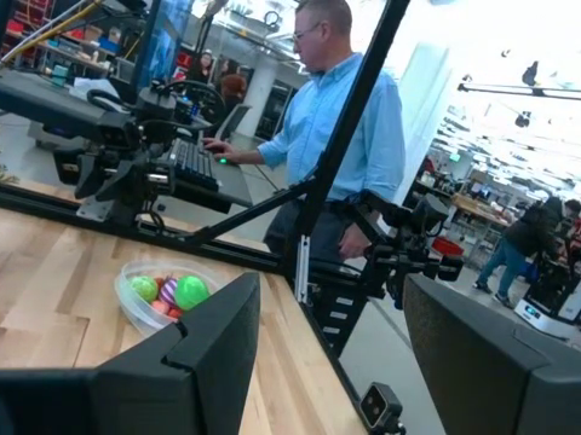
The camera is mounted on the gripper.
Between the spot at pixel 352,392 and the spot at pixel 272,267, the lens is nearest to the spot at pixel 352,392.
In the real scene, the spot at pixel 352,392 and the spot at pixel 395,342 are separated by 2.267 m, point to point.
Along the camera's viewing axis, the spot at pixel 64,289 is 0.553 m out.
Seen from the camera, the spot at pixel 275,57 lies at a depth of 4.790 m.
